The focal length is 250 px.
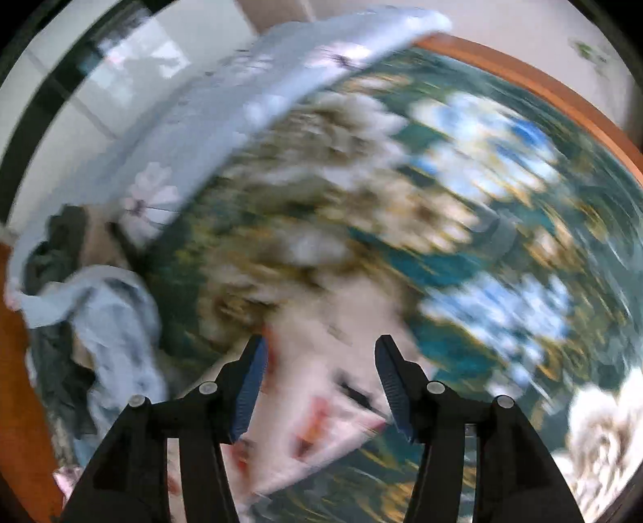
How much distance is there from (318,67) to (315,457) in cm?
53.6

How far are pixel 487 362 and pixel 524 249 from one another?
0.106 metres

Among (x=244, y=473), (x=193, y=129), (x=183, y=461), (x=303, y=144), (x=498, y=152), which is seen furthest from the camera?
(x=193, y=129)

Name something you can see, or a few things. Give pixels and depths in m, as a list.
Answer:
- floral green bedspread [463,208]: 0.206 m

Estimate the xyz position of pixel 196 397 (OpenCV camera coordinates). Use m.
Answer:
(-0.043, 0.046, 0.069)

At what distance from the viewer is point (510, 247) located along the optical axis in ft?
0.571

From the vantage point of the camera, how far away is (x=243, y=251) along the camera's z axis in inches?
10.91

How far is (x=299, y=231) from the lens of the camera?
26.1 cm

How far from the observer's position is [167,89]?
614 mm

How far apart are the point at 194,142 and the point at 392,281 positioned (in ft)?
1.299

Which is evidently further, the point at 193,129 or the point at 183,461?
the point at 193,129

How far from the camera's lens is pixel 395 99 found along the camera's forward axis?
0.301m

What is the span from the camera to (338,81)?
373mm

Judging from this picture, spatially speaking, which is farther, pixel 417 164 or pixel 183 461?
pixel 417 164

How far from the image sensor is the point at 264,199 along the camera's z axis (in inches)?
11.88

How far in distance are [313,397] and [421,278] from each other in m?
0.132

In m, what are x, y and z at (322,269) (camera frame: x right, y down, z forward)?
(0.001, 0.007, 0.232)

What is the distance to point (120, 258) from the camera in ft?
1.054
